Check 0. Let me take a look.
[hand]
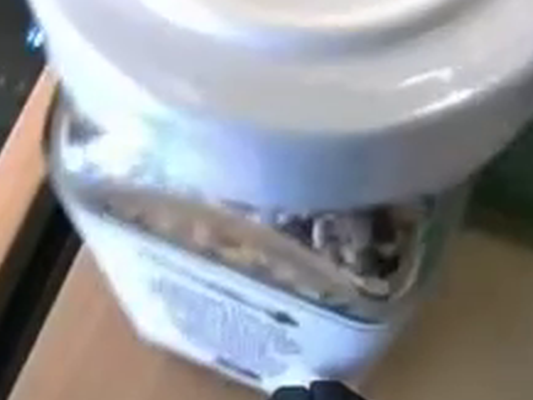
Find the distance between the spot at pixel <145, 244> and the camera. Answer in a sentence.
I'd estimate 10.0 centimeters.
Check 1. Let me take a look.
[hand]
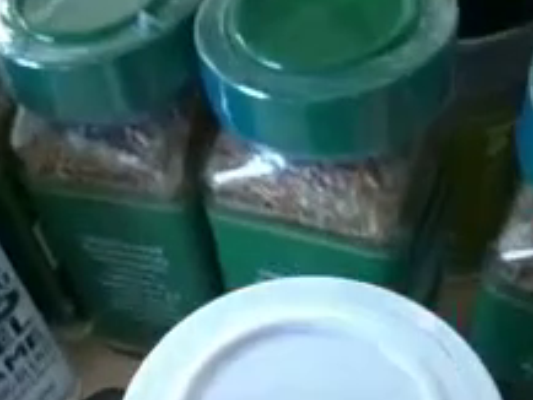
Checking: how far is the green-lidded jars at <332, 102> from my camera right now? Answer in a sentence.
It's about 12.5 centimeters away.
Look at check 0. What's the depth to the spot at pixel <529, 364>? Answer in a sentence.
The spot at pixel <529, 364> sits about 15.2 centimeters away.
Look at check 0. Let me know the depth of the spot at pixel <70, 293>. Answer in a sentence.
I'd estimate 15.7 centimeters.
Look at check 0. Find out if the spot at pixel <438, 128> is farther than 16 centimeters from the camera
No.
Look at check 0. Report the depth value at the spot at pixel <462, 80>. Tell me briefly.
6.7 centimeters or so.
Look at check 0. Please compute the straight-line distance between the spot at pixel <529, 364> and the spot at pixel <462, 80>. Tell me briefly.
Estimated: 10.0 centimeters.
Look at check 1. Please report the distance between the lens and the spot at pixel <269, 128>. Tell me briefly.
Somewhere near 13.2 centimeters.
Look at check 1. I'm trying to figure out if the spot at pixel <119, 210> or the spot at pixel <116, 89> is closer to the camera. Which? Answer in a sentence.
The spot at pixel <116, 89> is nearer the lens.
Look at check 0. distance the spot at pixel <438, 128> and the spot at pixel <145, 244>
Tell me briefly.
Around 4.4 centimeters, point to point.
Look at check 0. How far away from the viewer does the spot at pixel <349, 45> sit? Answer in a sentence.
It's roughly 6.6 centimeters from the lens.
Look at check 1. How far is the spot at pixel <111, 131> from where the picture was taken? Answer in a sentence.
It's roughly 15.4 centimeters from the lens.
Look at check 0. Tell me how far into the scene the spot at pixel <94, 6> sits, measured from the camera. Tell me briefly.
Estimated at 6.7 centimeters.
